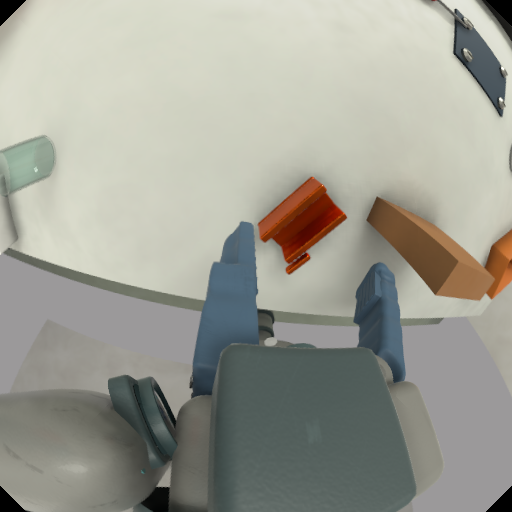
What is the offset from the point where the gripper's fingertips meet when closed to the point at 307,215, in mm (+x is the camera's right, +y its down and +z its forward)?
(55, -30, 45)

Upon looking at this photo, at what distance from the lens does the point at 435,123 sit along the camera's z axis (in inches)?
5.31

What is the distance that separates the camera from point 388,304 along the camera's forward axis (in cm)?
10.0

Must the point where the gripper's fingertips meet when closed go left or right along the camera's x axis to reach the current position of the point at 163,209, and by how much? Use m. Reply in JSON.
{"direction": "left", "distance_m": 0.088}

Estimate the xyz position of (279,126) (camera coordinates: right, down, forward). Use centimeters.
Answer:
(2.0, -11.0, 15.2)

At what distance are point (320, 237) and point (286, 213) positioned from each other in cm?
4.0

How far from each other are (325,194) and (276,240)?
6.8 centimetres

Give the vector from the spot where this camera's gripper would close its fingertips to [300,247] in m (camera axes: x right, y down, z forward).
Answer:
(0.046, 0.002, 0.037)

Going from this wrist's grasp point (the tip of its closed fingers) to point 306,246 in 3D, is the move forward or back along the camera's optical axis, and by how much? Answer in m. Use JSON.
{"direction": "forward", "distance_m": 0.036}

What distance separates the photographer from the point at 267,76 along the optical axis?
12.6 cm

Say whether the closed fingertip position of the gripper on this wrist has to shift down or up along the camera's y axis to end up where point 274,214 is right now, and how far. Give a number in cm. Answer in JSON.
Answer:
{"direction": "up", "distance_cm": 2.9}

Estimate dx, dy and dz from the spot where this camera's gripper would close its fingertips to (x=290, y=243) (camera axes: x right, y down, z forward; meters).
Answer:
(0.039, -0.003, 0.054)

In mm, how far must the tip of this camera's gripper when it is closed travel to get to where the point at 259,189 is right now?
63

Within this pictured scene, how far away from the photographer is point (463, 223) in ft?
0.678

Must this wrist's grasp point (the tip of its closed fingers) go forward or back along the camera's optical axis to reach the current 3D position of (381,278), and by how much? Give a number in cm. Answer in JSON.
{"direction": "back", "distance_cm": 2.4}

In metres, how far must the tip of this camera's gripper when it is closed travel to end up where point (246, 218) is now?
0.058

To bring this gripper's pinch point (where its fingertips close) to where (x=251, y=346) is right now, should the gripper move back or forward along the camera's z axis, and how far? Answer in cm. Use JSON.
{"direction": "back", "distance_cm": 11.9}

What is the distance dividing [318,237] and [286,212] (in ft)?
0.125

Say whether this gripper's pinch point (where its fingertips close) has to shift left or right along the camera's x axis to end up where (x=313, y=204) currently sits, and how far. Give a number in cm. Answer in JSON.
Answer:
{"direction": "right", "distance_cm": 6.0}

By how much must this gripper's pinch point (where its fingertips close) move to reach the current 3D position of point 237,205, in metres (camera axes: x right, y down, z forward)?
(-0.013, -0.039, 0.042)
